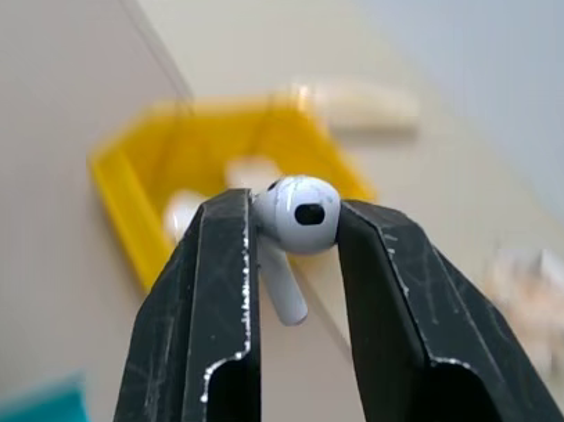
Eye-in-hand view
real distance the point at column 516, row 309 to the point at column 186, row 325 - 0.420 metres.
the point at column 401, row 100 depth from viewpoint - 0.655 metres.
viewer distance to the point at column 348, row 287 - 0.092 metres.
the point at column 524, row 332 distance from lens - 0.424 metres.
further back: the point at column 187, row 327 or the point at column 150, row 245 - The point at column 150, row 245.
